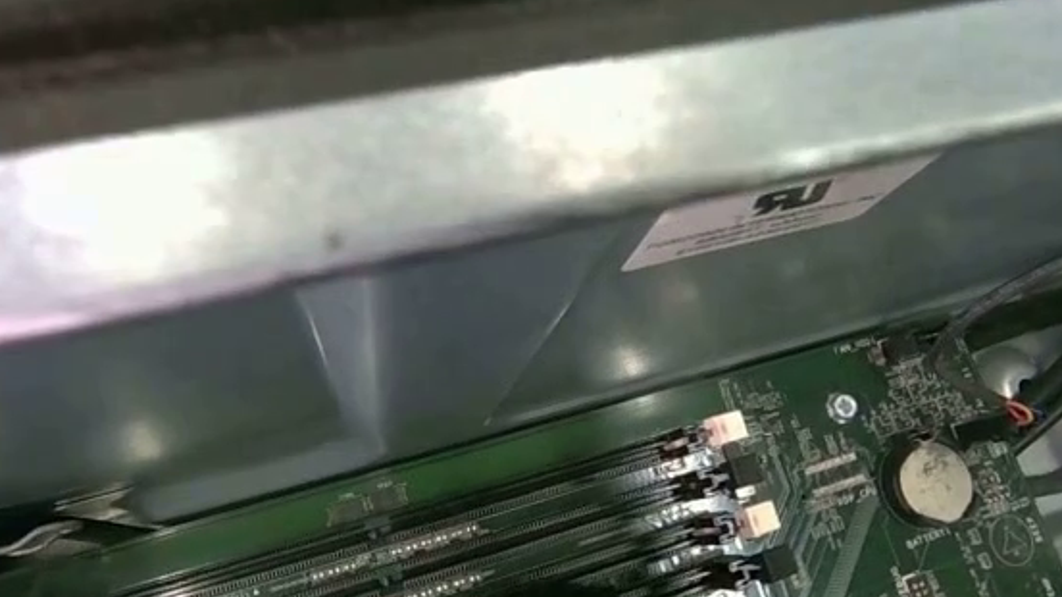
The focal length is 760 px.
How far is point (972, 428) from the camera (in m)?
0.20
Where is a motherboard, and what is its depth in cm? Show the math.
Pixel: (805, 515)
Edges: (72, 557), (1057, 557)
Span in the image = 1057 − 72 = 985 px
Real span ≈ 23.5 cm
Distance from the camera = focal length × real span / span in the image = 760 × 23.5 / 985 = 18.1 cm
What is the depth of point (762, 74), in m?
0.03
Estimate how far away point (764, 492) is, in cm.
16.8
